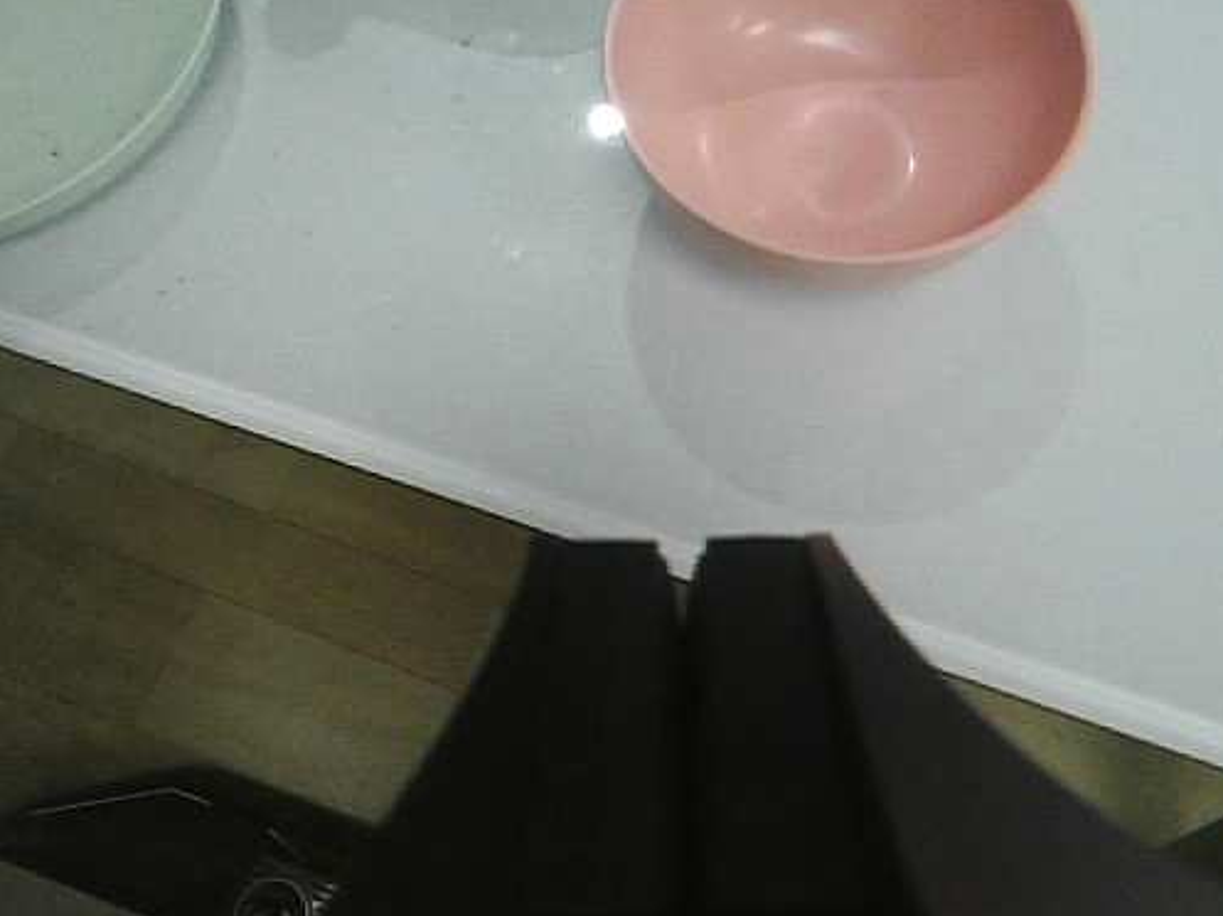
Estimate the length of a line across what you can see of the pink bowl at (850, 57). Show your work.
True span ≈ 13.6 cm
Opposite edges: (606, 65), (1086, 65)
Apparent span = 1086 - 606 = 480 px
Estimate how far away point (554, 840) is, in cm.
7.3
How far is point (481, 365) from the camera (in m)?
0.360
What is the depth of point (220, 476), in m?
1.157
